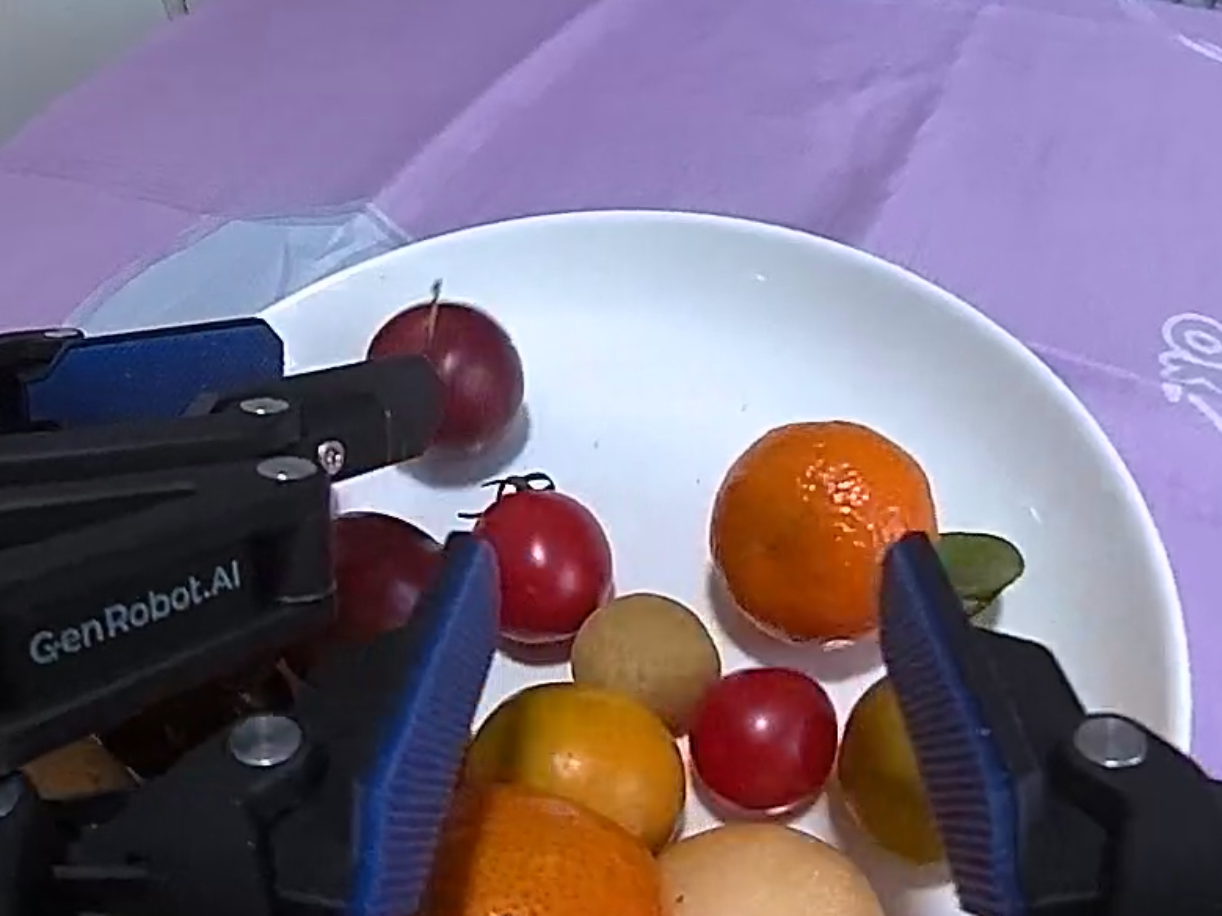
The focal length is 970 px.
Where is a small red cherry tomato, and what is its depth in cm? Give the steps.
Location: (546, 543)
Opposite edges: (525, 477), (569, 638)
Size in the image = √((569 - 525)² + (638 - 477)²) = 167 px
Actual size ≈ 3.6 cm
Distance from the camera = focal length × actual size / size in the image = 970 × 3.6 / 167 = 20.9 cm
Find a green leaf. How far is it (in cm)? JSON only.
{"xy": [982, 563], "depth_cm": 18.3}
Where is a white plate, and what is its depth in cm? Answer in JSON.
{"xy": [669, 338], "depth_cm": 26.5}
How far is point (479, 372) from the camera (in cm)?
22.1
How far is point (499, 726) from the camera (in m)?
0.156
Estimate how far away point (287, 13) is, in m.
0.567
